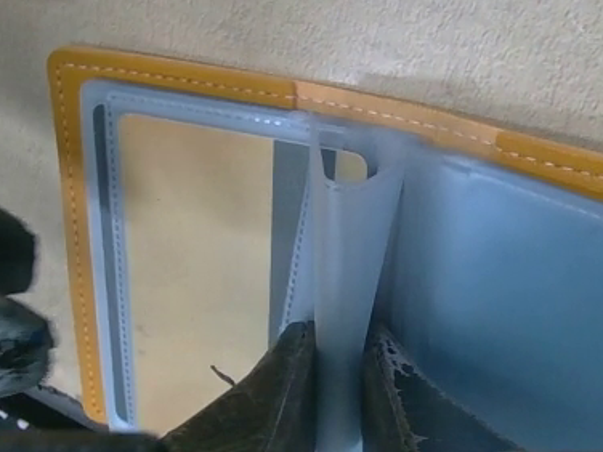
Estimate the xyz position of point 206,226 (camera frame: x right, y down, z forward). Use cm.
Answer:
(-2.1, 0.0, 15.5)

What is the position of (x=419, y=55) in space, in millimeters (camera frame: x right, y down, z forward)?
(22, -31, 126)

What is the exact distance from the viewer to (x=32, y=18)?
0.164 m

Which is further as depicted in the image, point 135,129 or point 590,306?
point 135,129

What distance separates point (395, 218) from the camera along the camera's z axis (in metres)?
0.131

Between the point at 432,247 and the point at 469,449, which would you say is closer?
the point at 469,449

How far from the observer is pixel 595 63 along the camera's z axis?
113 millimetres

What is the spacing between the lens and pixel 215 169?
0.148 m

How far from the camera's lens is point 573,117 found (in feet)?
0.387

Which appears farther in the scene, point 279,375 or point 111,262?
point 111,262

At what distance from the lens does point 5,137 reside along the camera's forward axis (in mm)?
183

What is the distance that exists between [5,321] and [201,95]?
6.0 centimetres

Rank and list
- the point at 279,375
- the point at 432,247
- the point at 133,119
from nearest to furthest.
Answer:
the point at 279,375, the point at 432,247, the point at 133,119

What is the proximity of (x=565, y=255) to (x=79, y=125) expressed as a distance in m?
0.111

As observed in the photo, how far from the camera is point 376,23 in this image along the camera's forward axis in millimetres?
128

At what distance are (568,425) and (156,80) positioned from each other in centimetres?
10.8

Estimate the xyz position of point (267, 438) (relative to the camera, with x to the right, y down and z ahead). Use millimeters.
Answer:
(-4, 25, 83)

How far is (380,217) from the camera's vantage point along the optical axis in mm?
128

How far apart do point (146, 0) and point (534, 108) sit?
83 mm

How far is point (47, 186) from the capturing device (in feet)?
0.599

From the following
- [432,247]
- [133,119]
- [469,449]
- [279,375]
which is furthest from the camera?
[133,119]
